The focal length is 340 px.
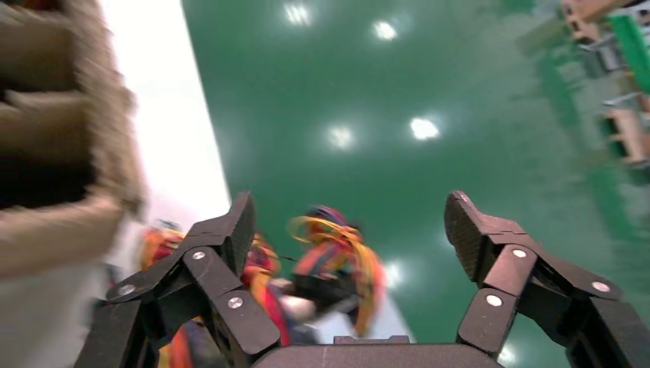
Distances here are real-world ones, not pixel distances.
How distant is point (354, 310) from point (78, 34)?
0.32 meters

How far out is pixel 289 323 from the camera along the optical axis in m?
0.28

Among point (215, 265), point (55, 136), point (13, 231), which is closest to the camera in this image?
point (215, 265)

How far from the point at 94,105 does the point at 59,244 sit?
0.10m

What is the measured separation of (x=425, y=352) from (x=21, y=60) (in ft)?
1.22

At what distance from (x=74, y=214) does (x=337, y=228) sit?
0.729 feet

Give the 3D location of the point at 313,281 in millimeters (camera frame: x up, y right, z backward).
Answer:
(-88, -13, -314)

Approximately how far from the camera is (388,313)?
323mm

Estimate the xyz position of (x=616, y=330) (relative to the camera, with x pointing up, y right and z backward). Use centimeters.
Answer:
(-3.4, 6.8, -7.8)

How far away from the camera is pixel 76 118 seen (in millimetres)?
255

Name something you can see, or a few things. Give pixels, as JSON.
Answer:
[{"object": "loose cable knot", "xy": [333, 245]}]

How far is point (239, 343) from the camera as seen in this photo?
0.237 feet

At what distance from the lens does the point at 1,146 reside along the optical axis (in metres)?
0.25

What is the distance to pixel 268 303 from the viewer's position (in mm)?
264

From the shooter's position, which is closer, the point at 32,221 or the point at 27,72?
the point at 32,221

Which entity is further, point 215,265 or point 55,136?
point 55,136

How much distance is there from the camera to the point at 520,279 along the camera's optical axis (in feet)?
0.30

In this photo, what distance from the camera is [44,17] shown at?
24.3 cm
